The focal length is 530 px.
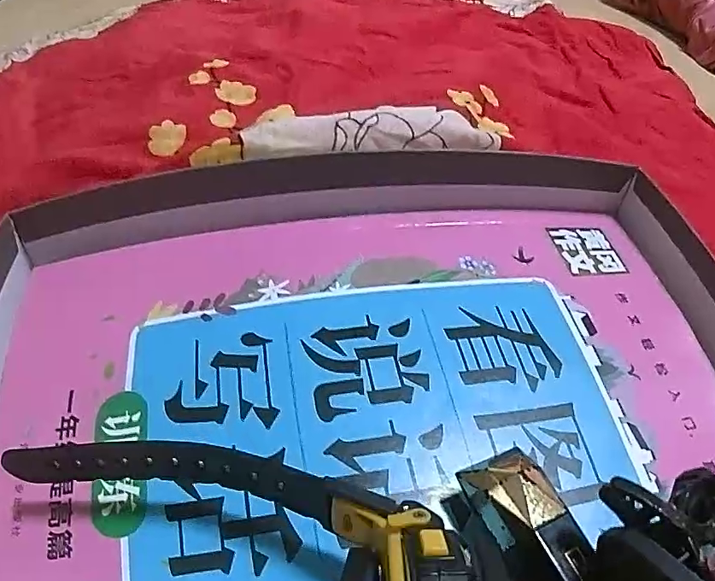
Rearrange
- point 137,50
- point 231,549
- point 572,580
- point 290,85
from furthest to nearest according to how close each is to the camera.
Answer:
point 137,50, point 290,85, point 231,549, point 572,580

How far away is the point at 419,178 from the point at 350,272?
0.057 metres

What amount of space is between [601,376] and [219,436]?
13.6cm

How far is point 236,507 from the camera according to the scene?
0.457 feet

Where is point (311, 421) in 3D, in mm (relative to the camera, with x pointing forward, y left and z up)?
(160, 15, -40)

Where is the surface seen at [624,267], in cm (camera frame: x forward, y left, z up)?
(22.1, -12.1, 1.6)

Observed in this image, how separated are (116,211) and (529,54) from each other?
1.184 feet

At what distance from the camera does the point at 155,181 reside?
210mm

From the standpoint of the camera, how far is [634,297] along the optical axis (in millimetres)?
207

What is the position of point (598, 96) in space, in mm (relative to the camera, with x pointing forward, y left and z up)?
(360, -176, 162)

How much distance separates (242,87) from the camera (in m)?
0.305

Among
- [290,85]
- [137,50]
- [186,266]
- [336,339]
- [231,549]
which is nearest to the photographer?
[231,549]

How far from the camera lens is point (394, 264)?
213mm

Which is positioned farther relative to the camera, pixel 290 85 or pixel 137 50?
pixel 137 50

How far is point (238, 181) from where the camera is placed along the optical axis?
0.715ft

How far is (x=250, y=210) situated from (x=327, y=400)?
3.95 inches

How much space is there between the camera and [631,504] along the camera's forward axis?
104mm

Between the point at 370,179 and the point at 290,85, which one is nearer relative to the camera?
the point at 370,179

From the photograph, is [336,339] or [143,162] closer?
[336,339]

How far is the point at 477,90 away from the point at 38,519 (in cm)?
33.4

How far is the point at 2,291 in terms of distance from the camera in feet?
0.620

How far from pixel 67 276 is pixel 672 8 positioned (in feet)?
2.706

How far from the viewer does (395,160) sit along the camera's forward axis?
0.734 ft
